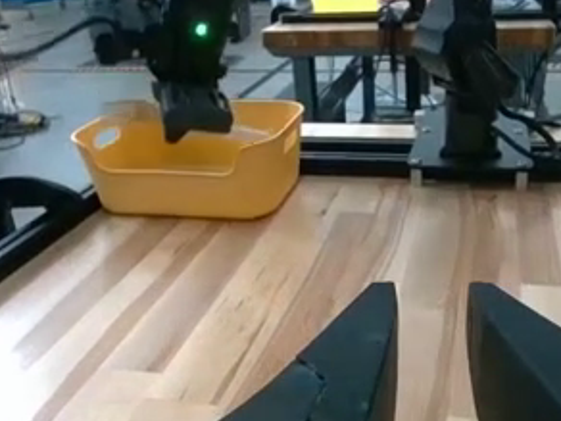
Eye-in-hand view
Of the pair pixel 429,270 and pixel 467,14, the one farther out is pixel 467,14.
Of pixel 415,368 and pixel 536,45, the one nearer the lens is pixel 415,368.
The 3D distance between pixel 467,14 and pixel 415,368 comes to 36 centimetres.
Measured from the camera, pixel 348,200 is 62 centimetres away.
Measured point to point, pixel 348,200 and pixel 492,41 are 21 centimetres apart.
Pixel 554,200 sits 57 centimetres from the camera.
